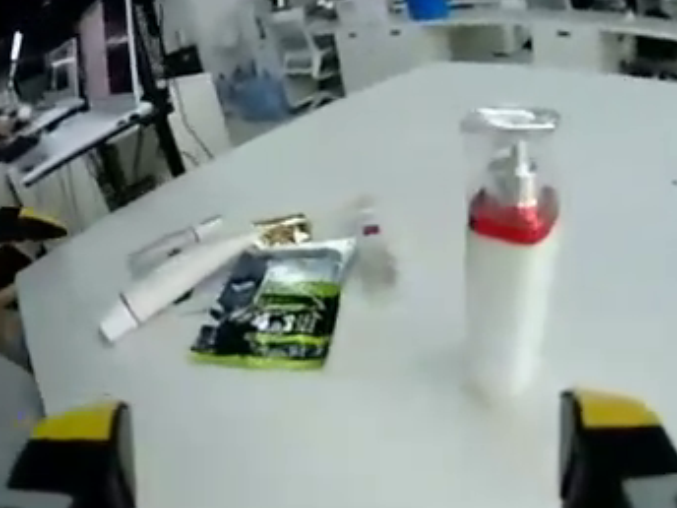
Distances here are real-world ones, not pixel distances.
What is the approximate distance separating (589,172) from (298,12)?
3.58 m

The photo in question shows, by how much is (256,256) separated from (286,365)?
0.15 meters

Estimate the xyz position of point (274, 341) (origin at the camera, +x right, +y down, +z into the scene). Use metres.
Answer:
(-0.048, 0.067, 0.306)

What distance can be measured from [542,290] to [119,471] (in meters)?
0.18

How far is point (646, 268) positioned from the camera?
276 millimetres

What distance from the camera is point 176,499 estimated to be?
206 millimetres

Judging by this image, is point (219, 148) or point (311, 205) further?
point (219, 148)

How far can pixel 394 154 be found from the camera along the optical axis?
565 millimetres

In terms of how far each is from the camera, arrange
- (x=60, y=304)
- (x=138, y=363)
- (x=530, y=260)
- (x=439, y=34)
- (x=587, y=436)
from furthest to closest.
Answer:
(x=439, y=34), (x=60, y=304), (x=138, y=363), (x=530, y=260), (x=587, y=436)

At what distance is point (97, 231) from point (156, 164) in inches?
72.98

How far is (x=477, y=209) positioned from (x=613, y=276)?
19.8cm

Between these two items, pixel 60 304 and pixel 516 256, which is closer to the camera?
pixel 516 256

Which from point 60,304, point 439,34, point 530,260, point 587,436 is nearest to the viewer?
point 587,436

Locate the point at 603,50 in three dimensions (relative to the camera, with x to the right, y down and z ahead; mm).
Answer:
(1487, -1108, 1746)

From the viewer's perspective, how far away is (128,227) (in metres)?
0.55

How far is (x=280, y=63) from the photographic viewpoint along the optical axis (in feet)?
11.36

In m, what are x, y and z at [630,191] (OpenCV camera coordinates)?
(0.323, -0.062, 0.369)

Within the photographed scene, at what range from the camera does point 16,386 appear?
0.966 ft

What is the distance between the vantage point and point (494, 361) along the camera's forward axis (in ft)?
0.68

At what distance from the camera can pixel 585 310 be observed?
0.26m

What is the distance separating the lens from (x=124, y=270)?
44.5cm

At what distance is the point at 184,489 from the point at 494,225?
230 millimetres
